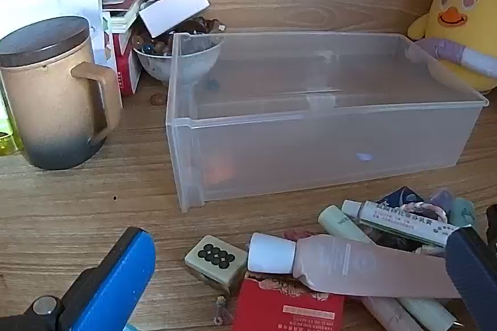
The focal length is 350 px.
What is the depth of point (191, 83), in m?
0.356
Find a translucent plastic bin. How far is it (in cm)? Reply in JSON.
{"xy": [340, 111], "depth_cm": 23.3}
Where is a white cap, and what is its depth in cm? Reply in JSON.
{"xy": [270, 252], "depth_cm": 17.2}
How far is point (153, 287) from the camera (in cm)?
18.7
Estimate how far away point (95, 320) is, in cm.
6.6
